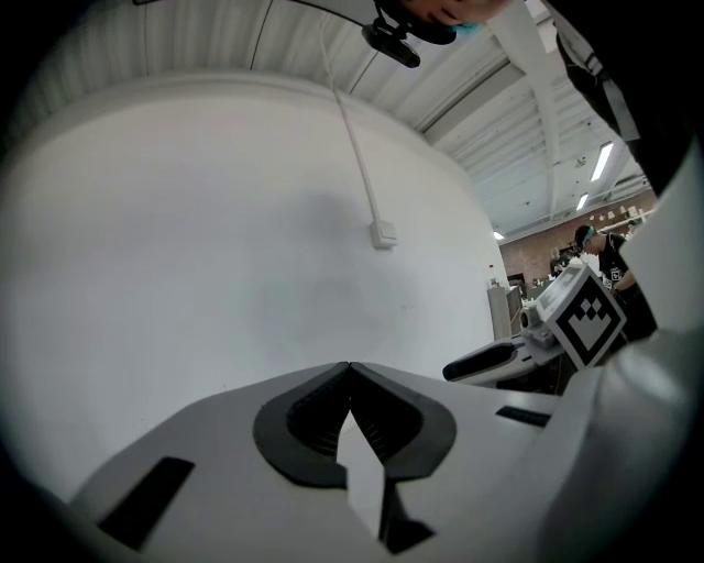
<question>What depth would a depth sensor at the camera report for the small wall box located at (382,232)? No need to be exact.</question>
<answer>approx. 53 cm</answer>
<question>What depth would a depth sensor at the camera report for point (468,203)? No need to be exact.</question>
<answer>approx. 133 cm</answer>
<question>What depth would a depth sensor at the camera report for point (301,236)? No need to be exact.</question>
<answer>approx. 44 cm</answer>
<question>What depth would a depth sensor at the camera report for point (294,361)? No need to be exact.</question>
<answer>approx. 37 cm</answer>
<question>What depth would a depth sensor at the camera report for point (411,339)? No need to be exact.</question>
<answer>approx. 56 cm</answer>
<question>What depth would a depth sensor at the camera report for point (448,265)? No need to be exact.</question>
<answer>approx. 80 cm</answer>
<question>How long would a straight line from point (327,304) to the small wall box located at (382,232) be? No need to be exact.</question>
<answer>approx. 29 cm</answer>
